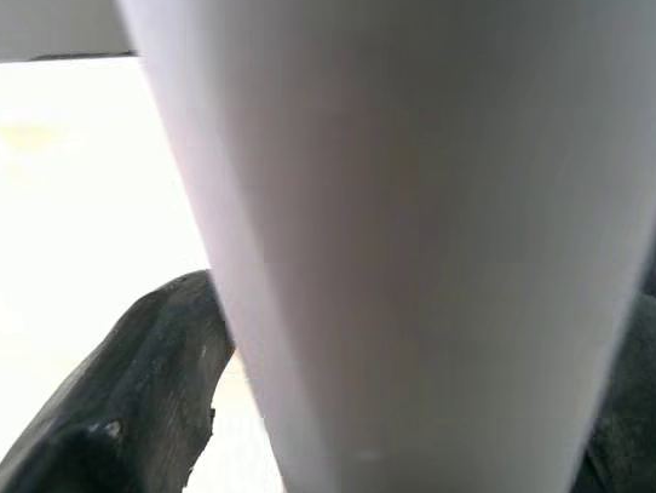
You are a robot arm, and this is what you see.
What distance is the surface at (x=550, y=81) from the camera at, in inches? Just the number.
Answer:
2.0
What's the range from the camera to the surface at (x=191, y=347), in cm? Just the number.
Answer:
7.0
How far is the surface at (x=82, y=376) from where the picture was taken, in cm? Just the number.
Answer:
6.5
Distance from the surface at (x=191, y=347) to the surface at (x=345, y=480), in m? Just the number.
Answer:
0.028
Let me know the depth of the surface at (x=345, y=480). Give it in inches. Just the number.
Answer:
2.4
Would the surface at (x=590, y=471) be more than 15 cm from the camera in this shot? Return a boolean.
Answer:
False
